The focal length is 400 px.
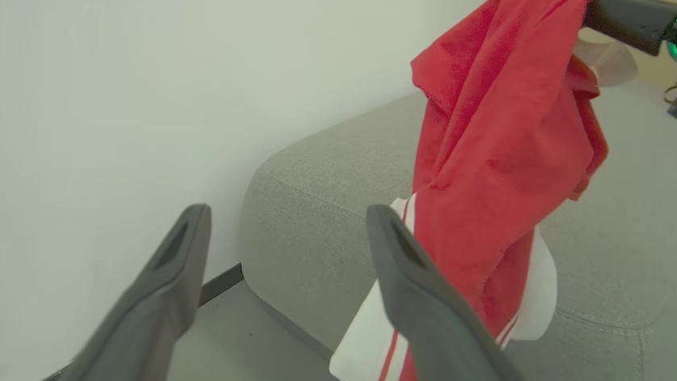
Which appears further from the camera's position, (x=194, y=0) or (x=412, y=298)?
(x=194, y=0)

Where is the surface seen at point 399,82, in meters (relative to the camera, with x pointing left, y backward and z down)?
(-0.156, -1.034, -0.279)

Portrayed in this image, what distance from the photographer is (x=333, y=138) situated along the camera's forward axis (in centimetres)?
63.0

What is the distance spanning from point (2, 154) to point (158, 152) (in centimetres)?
19.7

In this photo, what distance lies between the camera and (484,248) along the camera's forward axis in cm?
22.3

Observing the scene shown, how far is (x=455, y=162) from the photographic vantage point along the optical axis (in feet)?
0.758

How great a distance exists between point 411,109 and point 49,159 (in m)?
0.582

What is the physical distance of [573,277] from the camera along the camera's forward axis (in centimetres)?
38.9

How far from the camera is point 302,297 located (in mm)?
558

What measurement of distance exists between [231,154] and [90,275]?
28.9 cm

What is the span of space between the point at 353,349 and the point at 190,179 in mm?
465

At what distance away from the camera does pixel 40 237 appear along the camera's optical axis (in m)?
0.479

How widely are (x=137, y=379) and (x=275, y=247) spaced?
51.1cm

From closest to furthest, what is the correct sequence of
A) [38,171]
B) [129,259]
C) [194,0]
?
[38,171] < [194,0] < [129,259]

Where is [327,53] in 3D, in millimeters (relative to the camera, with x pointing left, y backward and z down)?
(21, -779, -274)

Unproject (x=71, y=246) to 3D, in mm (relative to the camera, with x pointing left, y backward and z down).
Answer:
(371, -517, 80)

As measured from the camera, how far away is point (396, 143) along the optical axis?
1.941 feet

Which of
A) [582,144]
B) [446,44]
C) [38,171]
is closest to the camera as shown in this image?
[582,144]

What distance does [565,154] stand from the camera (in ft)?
0.725

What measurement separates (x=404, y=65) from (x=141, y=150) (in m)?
0.715

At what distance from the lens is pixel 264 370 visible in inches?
25.96

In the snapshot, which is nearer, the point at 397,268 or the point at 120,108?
the point at 397,268

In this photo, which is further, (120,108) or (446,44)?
(120,108)
